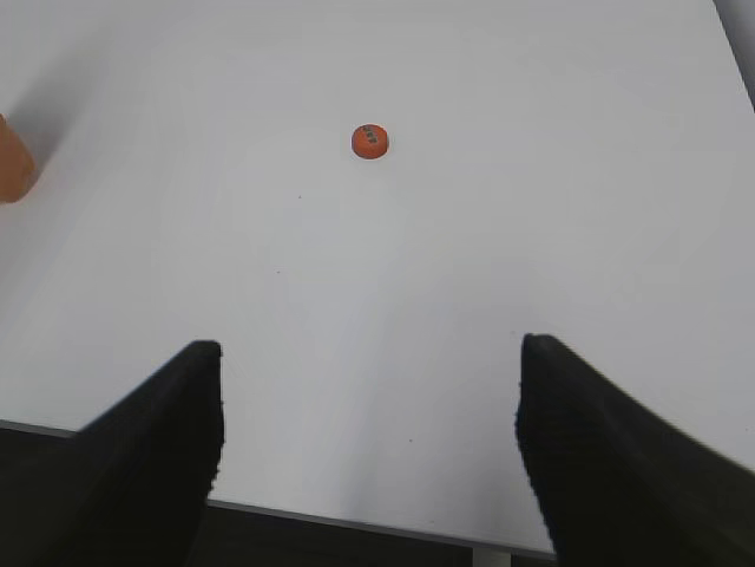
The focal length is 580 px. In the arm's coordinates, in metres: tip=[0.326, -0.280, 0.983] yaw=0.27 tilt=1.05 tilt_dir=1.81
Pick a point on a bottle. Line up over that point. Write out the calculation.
Bottle: at (13, 158)
Going straight down, the gripper lands at: (351, 562)
Offset right in the picture: about -0.248 m
Offset up in the picture: about 0.268 m
Picture right, in the arm's axes = (cos(yaw), sin(yaw)) = (cos(0.27), sin(0.27)) = (0.964, 0.267)
Picture up, in the arm's axes = (-sin(yaw), cos(yaw)) = (-0.267, 0.964)
Move = offset right * picture right + offset up * picture up = -0.248 * (0.964, 0.267) + 0.268 * (-0.267, 0.964) = (-0.311, 0.192) m
New position = tip + move = (0.326, -0.280) + (-0.311, 0.192) = (0.015, -0.088) m
Distance to move = sqrt((-0.311)^2 + 0.192^2) = 0.365 m
Lined up before moving (within 0.02 m)? 0.365 >= 0.02, so no
